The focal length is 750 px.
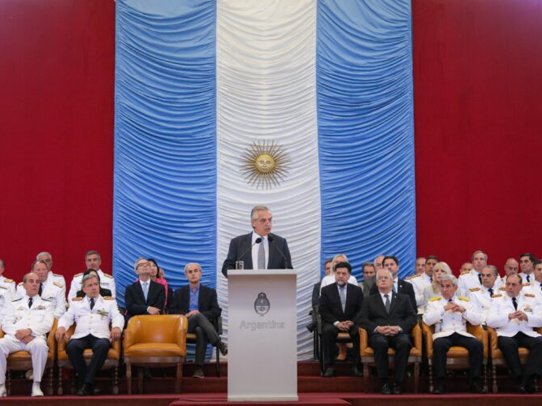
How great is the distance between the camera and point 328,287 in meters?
7.50

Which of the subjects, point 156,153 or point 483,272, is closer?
point 483,272

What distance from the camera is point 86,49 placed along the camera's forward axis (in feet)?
31.2

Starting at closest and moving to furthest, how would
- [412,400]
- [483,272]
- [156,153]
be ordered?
[412,400] → [483,272] → [156,153]

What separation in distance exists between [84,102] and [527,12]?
5860 mm

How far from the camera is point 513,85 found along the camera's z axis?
972 cm

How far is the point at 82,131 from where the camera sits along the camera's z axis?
9.41m

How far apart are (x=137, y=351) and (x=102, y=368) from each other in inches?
15.0

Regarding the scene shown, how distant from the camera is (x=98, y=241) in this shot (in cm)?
925

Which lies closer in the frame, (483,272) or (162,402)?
(162,402)

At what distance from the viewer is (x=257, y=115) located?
9343mm

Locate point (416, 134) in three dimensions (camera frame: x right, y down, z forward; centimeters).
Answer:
(187, -88, 963)

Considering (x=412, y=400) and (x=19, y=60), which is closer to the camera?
(x=412, y=400)

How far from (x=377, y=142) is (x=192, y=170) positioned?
2340 millimetres

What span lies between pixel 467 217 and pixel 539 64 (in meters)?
2.23

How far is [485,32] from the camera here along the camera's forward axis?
9.76 meters

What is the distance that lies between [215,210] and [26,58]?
3097mm

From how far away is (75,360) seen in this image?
657 cm

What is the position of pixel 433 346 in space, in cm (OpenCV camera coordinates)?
(145, 128, 669)

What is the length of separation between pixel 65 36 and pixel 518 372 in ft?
21.8

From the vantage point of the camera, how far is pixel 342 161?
368 inches

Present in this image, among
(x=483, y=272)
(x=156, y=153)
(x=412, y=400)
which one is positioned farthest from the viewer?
(x=156, y=153)

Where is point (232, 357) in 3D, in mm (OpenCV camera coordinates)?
(-261, 1056, 5103)
